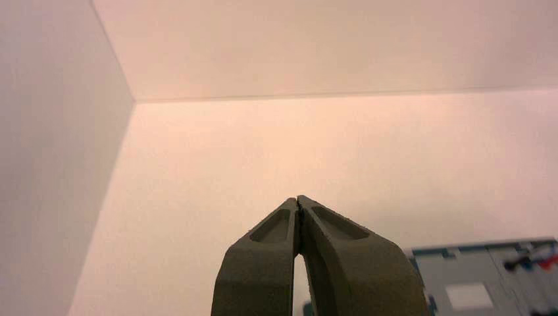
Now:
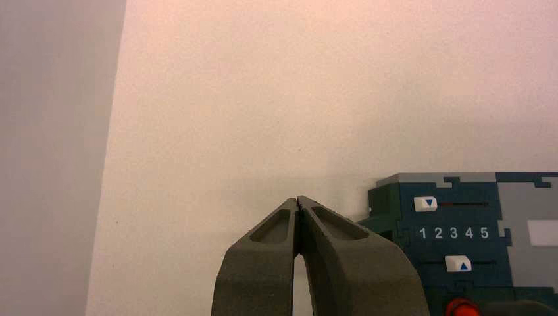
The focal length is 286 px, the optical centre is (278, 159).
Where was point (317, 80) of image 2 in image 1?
[272, 186]
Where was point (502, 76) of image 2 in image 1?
[414, 173]
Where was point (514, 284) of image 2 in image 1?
out of view
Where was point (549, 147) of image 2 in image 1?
[462, 225]
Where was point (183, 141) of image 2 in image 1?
[156, 243]
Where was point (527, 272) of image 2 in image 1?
out of view
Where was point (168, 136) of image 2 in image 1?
[144, 240]
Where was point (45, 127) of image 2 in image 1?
[35, 234]
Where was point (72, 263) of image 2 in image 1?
out of view
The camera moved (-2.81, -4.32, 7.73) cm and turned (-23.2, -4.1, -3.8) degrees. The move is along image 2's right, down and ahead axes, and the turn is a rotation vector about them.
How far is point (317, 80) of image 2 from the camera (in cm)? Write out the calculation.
In image 1: (272, 186)
Lens distortion: small
Corrected for the turn = (272, 186) rotated by (23.2, 4.1, 3.8) degrees = (295, 67)
Parallax in x = 295 - 317 = -22 px
Pixels from centre = 295 - 278 = 17 px
Depth = (focal length * move right - pixels from centre * move ahead) / parallax = (286 * (-2.81) - 17 * 7.73) / (-22) = (-803.66 - 131.41) / (-22) = -935.07 / (-22) = 42.5 cm
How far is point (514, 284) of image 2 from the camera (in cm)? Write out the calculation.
In image 1: out of view, so can't triangulate
Depth by eye ≈ 26.9 cm
